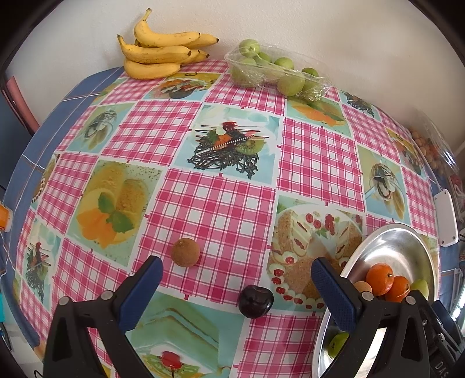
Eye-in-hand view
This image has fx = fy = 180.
Estimate the distance between the camera and the dark plum near (256,301). Give it in cm. Close to 12.5 centimetres.
What's the fuzzy brown fruit near (185,251)'s width (cm)? It measures about 2.5 centimetres.
Can you tell how far the glossy checked tablecloth near (218,209) is from the camera (cm)? 17.6 centimetres, roughly.
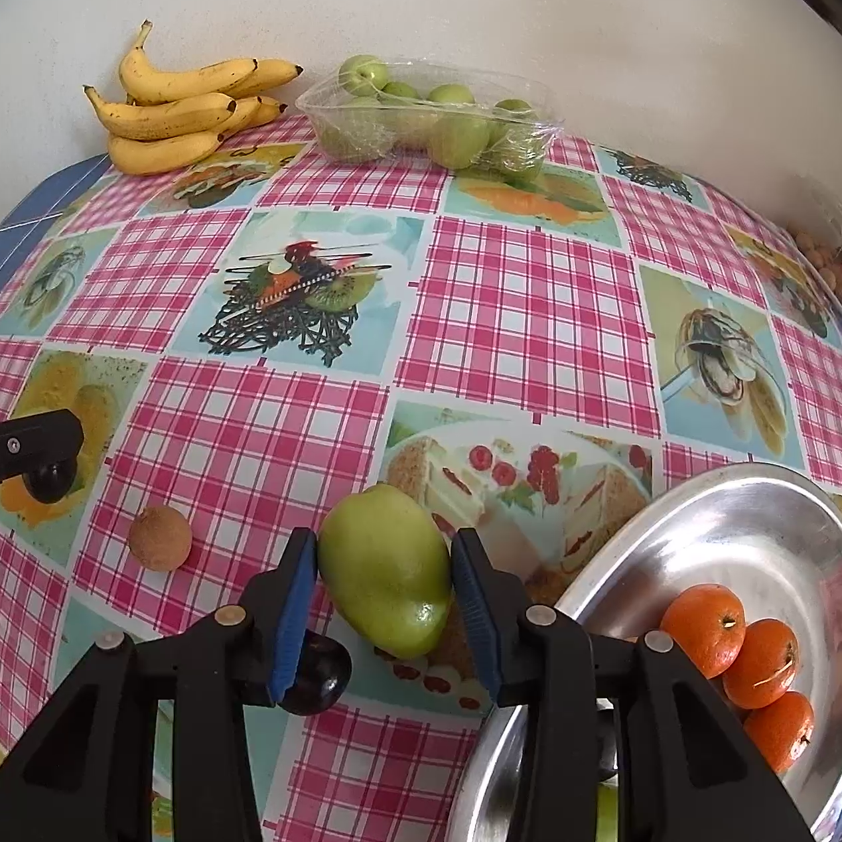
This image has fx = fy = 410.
Estimate the distance between the camera and the table near (523,325). Give it in cm. Close to 17.9 centimetres.
What's the green apple near (390,584)'s width (cm)? It measures about 3.7 centimetres.
Can you tell how far the green apple near (390,584) is from the camera (cm)? 10.6 centimetres, roughly.
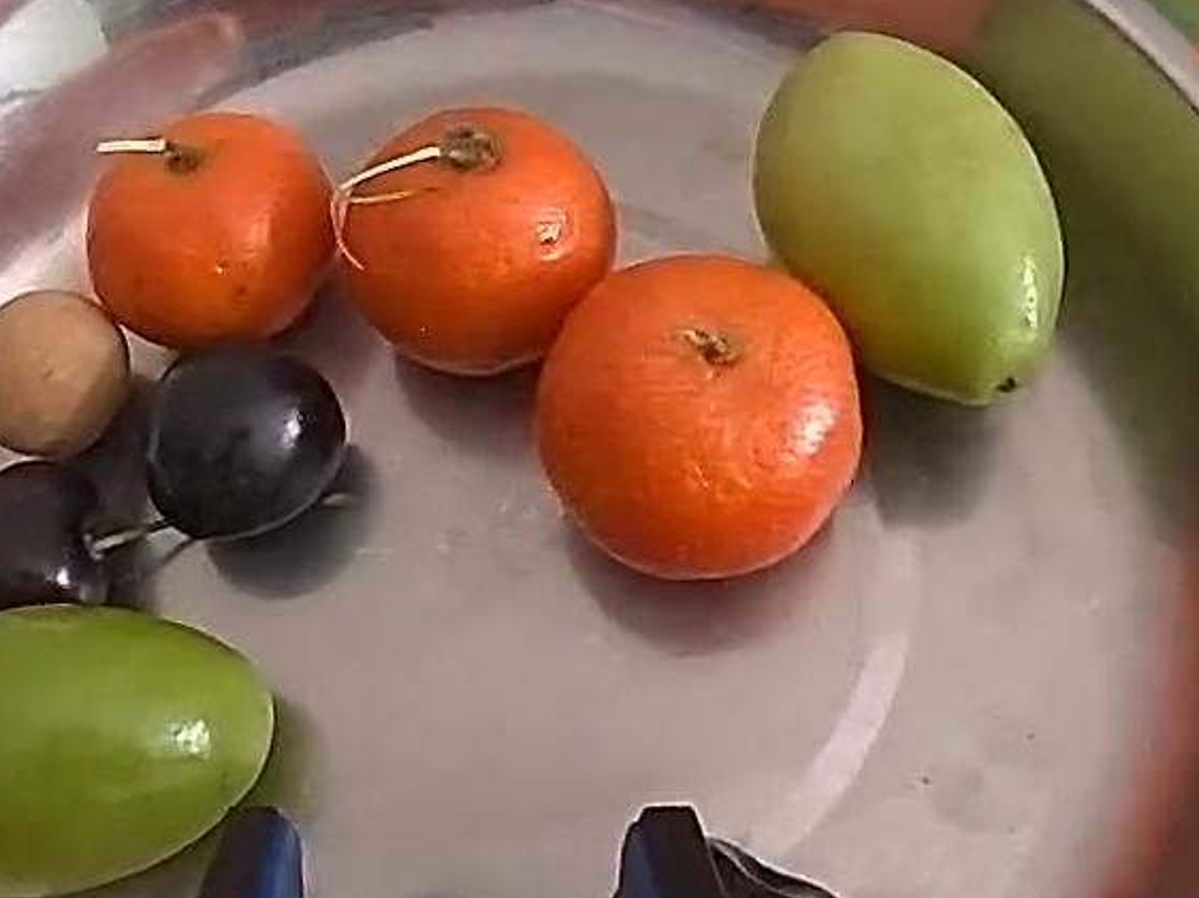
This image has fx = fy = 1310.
Estimate the distance between the camera and the cherries near (244,440). Give it in cm. Close to 17.0 centimetres.
What's the cherries near (244,440)'s width (cm)? It measures about 2.8 centimetres.
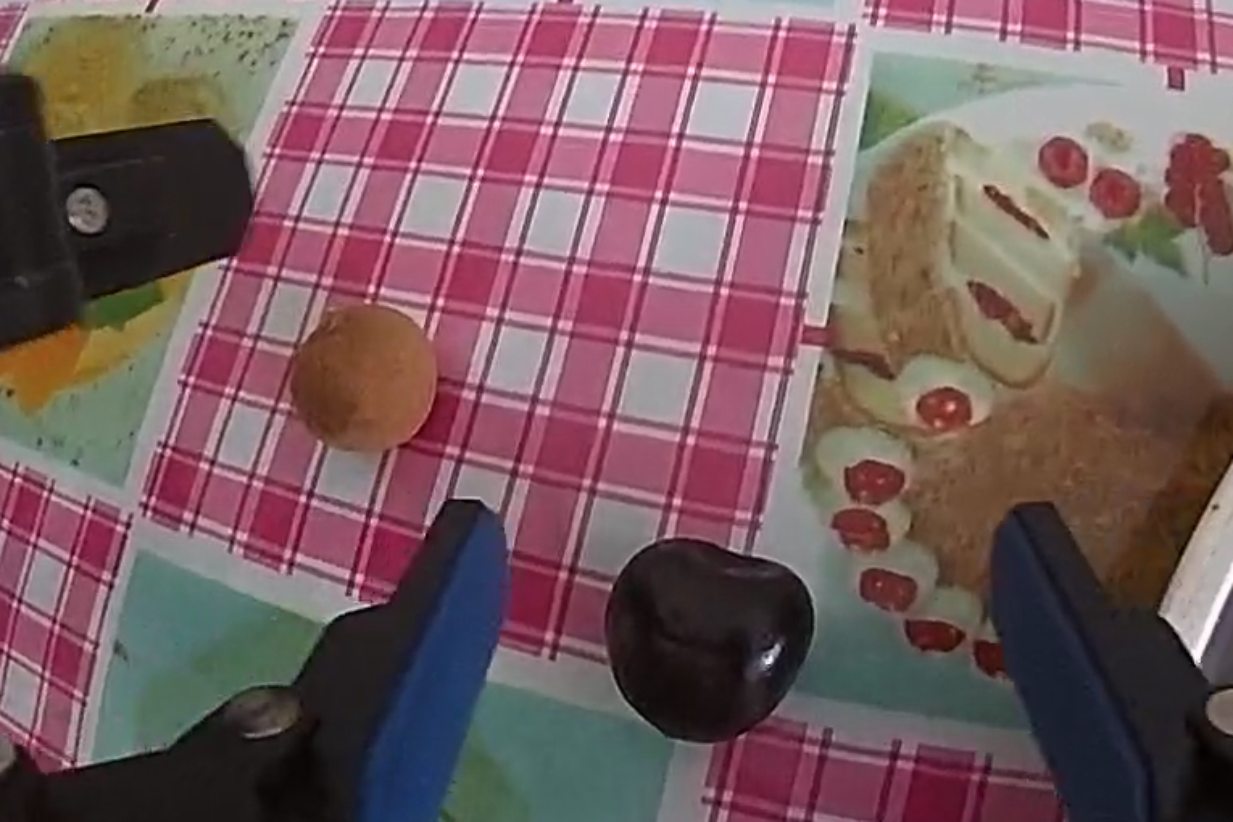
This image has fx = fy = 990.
Estimate the distance between the camera and the checked tablecloth near (582,192). Give it in cm. Close to 18.0 centimetres.
What's the dark plum near (709,642)'s width (cm)? It measures about 2.8 centimetres.
